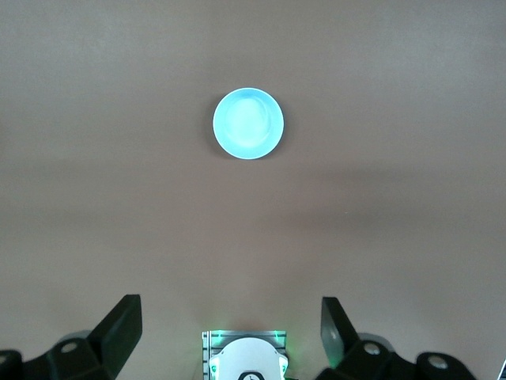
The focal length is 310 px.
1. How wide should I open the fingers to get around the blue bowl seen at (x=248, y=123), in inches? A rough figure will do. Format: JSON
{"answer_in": 5}
